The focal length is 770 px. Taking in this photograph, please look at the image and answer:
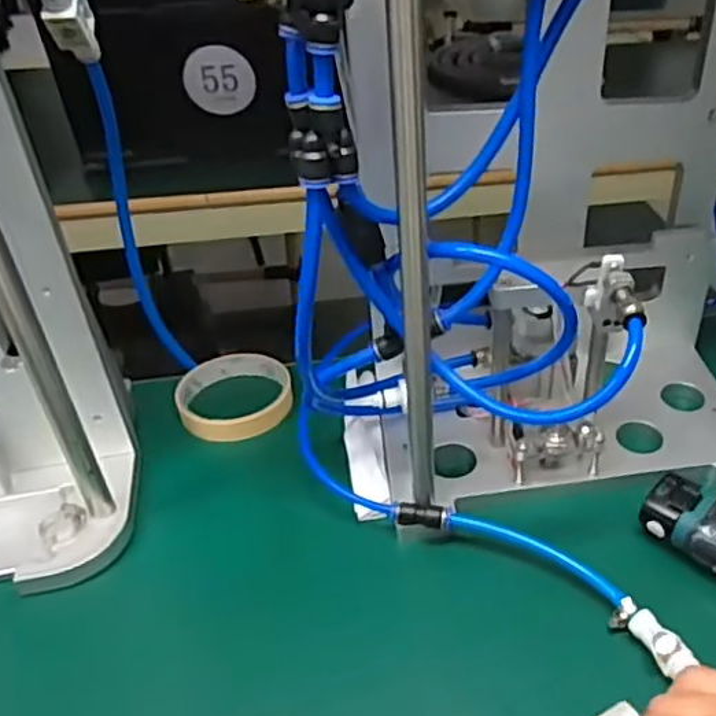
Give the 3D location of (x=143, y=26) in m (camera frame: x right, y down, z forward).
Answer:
(-0.255, -0.415, 1.052)

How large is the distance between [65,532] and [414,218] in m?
0.302

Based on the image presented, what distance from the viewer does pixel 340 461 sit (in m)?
0.561

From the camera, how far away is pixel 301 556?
0.520 meters

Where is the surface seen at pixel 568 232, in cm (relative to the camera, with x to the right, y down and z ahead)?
(15.7, -9.1, 54.8)

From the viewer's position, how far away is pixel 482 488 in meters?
0.519

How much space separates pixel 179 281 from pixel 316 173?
1.163 meters

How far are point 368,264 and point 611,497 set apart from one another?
0.758ft

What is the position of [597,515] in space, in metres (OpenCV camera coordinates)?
(0.163, 0.106, 0.497)

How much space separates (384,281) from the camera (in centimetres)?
44.0

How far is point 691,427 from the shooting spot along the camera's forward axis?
21.64 inches

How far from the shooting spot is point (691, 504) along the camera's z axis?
45.9 centimetres

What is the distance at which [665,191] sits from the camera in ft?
1.755

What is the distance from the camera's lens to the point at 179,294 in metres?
1.502

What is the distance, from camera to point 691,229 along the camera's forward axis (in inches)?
21.49

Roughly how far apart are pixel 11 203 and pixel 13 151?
0.029 meters
